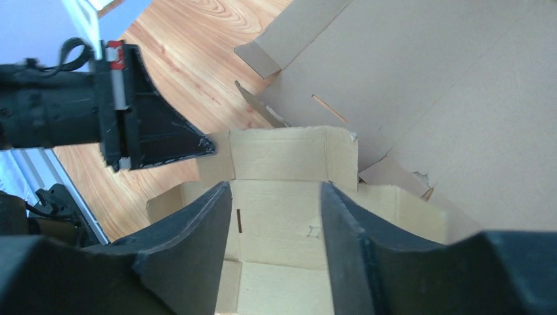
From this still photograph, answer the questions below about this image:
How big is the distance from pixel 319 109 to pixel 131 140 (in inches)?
8.83

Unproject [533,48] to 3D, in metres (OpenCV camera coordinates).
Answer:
(0.282, -0.117, 0.305)

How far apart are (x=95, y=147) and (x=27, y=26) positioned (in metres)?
0.233

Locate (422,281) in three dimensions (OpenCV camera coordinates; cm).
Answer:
(2.6, 2.2, 4.9)

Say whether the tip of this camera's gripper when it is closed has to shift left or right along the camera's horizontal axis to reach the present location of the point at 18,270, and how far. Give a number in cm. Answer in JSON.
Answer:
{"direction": "left", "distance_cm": 2.4}

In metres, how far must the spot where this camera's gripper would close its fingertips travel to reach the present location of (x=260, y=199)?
0.169

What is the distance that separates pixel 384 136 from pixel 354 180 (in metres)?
0.096

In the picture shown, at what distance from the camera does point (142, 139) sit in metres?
0.236

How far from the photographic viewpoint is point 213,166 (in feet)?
1.007

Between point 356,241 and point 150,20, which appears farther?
point 150,20

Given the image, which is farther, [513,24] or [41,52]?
[41,52]

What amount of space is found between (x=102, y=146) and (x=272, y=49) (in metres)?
0.260

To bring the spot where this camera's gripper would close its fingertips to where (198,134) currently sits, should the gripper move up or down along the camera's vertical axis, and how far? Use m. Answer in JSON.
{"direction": "up", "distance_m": 0.038}

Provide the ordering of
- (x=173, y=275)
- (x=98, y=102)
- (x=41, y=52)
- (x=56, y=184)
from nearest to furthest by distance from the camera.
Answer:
(x=173, y=275), (x=98, y=102), (x=56, y=184), (x=41, y=52)

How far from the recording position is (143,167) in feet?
0.779

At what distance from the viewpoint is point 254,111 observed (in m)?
0.388

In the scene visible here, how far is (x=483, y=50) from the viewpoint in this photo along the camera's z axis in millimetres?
320

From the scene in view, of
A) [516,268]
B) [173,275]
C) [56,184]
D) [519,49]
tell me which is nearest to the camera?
[516,268]

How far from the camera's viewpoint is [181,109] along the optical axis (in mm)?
427

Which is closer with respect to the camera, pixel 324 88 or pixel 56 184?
pixel 324 88

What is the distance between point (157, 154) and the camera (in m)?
0.250

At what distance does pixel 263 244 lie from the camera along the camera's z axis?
0.330 meters

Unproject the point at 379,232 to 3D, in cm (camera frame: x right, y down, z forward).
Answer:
(3.0, 2.2, 8.1)

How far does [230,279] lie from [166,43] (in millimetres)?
391

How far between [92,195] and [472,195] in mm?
505

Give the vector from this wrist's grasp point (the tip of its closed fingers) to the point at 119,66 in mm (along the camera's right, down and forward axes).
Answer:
(-109, -83, 56)

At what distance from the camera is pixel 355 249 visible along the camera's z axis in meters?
0.081
